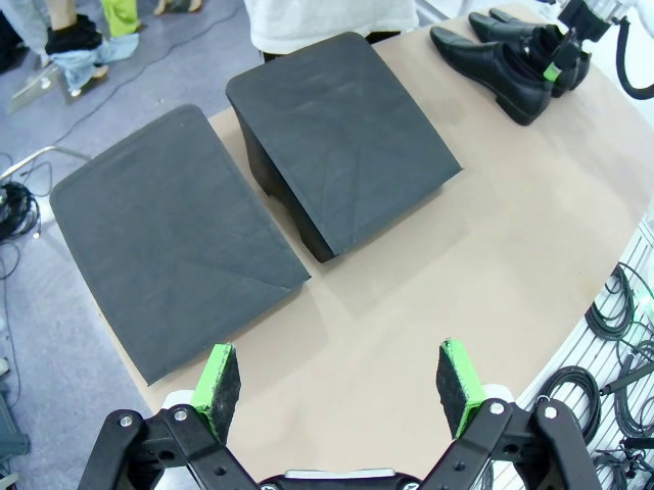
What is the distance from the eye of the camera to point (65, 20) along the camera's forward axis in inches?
48.16

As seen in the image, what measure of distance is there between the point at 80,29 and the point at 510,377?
230.0 centimetres

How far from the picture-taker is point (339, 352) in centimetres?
42.6

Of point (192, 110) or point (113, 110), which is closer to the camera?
point (192, 110)

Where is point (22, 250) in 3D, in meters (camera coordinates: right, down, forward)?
(-1.351, -0.045, 1.193)

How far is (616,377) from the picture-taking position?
0.58 m

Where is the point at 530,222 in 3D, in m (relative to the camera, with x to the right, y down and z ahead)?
(0.306, -0.060, 0.512)

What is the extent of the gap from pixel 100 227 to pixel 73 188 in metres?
0.06

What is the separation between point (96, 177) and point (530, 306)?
0.58 meters

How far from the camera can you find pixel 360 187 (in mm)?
425

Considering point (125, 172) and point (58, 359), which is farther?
point (58, 359)

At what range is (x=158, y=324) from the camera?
1.127 ft

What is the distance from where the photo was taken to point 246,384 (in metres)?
0.40

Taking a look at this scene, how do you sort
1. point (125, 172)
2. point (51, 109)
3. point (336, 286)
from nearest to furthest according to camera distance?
point (125, 172)
point (336, 286)
point (51, 109)

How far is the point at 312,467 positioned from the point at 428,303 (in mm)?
246

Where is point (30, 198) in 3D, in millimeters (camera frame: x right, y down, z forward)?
(-1359, -280, 1231)

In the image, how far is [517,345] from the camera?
445 mm

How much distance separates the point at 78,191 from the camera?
334 mm

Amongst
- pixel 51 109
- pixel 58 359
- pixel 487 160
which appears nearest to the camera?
pixel 487 160

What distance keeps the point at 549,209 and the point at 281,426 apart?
1.679 ft

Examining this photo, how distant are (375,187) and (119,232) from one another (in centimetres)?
29.6

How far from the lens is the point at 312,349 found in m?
0.42

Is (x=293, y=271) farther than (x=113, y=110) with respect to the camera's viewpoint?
No
